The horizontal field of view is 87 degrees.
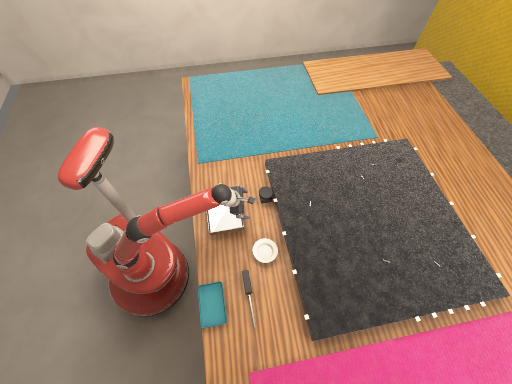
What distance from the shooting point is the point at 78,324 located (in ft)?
5.48

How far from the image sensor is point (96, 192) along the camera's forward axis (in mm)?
2173

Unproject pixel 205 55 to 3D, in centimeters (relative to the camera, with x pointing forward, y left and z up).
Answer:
(300.3, 56.5, 152.7)

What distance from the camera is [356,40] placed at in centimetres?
320.3

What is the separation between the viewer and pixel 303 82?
1790 millimetres

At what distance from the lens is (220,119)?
160.0 centimetres

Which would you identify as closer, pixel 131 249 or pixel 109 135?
pixel 109 135

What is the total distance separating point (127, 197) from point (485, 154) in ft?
7.90

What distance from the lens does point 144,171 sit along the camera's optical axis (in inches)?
90.06

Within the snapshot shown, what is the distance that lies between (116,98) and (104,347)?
7.503 feet

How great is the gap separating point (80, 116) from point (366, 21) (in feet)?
10.56

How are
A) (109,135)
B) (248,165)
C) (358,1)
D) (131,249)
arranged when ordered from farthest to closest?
1. (358,1)
2. (248,165)
3. (131,249)
4. (109,135)

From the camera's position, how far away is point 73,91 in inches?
111.05

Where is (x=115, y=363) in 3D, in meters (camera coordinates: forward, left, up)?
(1.564, 0.819, -0.999)

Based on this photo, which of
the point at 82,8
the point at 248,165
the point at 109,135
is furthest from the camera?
the point at 82,8

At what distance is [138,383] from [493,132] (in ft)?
8.22

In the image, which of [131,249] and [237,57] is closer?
[131,249]

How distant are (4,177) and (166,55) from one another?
1.89 metres

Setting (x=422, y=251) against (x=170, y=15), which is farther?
(x=170, y=15)

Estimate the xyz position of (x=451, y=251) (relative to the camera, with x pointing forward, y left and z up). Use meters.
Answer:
(1.139, -0.830, -0.252)

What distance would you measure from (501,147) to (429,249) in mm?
896

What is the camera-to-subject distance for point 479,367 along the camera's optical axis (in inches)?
37.69

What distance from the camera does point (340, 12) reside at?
289.1cm
